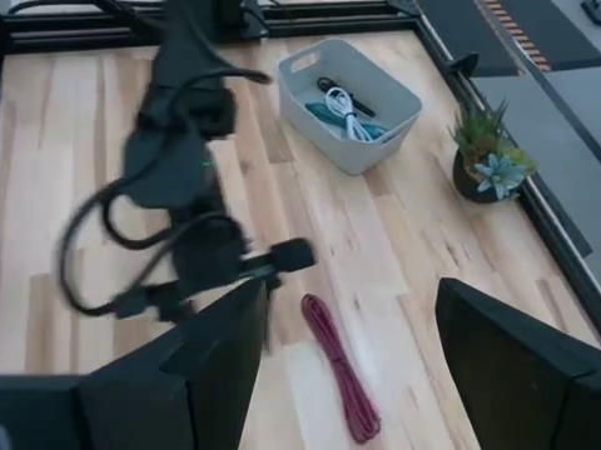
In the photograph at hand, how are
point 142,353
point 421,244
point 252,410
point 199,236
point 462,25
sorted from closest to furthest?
point 142,353
point 199,236
point 252,410
point 421,244
point 462,25

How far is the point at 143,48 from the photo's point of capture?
27.48 inches

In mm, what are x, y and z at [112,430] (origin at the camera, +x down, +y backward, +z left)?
(20, -40, 19)

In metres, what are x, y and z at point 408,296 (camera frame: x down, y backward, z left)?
(0.091, -0.509, -0.137)

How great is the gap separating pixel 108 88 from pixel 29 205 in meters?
0.227

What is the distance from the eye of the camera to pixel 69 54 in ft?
2.206

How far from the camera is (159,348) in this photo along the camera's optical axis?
6.8 cm

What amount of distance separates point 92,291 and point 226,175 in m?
0.225

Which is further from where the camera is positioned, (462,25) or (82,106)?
(462,25)

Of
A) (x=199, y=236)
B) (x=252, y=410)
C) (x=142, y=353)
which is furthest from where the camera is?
(x=252, y=410)

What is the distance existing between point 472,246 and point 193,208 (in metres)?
0.395

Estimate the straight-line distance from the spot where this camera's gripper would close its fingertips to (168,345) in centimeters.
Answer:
5.4

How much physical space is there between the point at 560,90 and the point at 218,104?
7.783ft

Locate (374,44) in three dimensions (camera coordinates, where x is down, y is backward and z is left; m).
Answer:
(-0.346, -0.770, -0.143)

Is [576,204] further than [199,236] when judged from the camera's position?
Yes

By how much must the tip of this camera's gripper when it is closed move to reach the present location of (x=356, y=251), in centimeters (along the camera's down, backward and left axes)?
(1.7, -42.6, -5.9)

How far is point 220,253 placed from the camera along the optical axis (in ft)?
1.032

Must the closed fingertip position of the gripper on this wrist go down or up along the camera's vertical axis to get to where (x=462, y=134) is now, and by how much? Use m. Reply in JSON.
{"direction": "up", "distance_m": 0.143}

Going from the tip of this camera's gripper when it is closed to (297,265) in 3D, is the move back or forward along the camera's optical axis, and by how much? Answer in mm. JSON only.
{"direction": "forward", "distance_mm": 266}

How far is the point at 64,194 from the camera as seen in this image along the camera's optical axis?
0.537 metres

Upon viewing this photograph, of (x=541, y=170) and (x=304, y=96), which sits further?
(x=541, y=170)

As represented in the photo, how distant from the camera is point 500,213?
0.591 meters

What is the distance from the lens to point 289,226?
1.791ft

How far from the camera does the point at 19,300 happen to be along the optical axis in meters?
0.462

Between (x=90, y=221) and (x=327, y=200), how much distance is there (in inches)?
12.14

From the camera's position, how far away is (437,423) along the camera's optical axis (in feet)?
1.426

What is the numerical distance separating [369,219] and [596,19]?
291.1 centimetres
